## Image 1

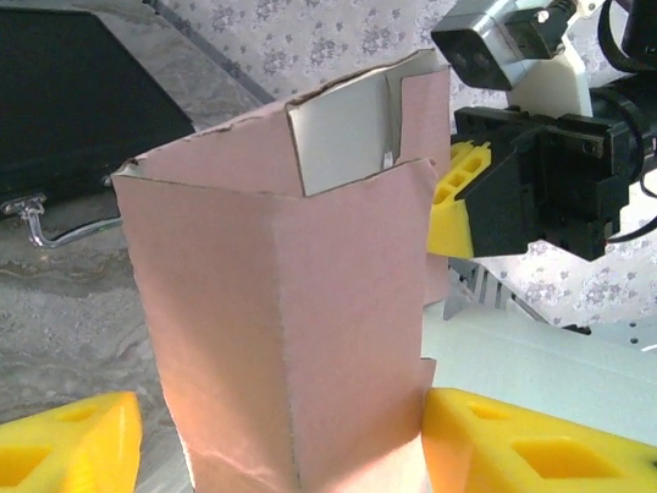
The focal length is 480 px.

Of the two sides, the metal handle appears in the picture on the left.
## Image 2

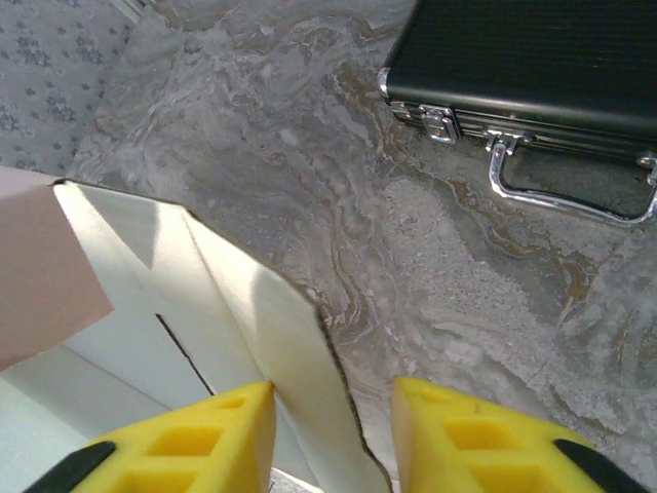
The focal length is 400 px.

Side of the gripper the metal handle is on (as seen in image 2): right
